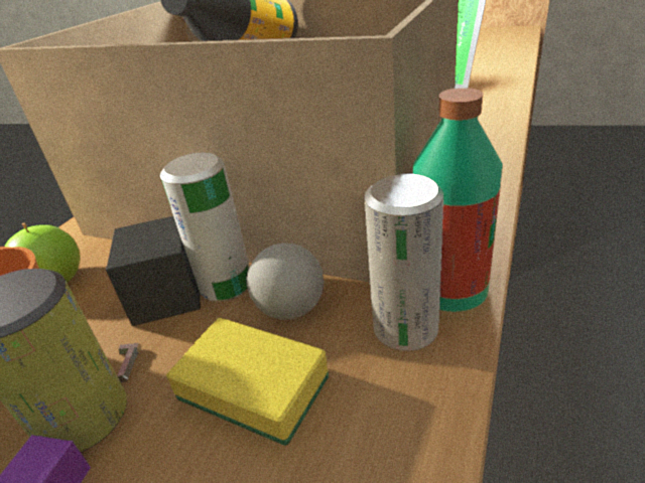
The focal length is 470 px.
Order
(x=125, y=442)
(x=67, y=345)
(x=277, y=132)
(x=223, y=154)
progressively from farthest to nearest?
(x=223, y=154), (x=277, y=132), (x=125, y=442), (x=67, y=345)

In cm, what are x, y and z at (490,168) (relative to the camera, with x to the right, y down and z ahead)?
(12.1, -5.3, 34.2)

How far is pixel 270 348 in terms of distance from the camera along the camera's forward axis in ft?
1.17

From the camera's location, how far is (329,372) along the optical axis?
1.210ft

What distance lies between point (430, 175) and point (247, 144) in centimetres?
16.4

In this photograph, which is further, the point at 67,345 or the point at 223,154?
the point at 223,154

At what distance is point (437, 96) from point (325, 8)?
21.7cm

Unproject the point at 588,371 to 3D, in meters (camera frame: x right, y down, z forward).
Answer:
(0.755, 0.371, 1.348)

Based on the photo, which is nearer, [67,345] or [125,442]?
[67,345]

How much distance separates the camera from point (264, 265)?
39.0 cm

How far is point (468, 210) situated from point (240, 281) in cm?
21.7

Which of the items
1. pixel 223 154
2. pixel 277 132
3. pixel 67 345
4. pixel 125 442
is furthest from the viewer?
pixel 223 154

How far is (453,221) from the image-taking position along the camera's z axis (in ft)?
1.17

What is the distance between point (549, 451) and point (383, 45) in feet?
3.90

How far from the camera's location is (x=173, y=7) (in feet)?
1.43

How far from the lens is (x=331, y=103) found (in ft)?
1.19

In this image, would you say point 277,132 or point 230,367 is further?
point 277,132

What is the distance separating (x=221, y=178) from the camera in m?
0.39

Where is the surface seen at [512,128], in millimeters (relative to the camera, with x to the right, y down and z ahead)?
(285, -170, 711)

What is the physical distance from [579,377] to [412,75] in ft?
4.14

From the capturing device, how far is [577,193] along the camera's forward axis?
212.5 cm

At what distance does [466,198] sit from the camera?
34.5cm

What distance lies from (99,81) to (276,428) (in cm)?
34.7
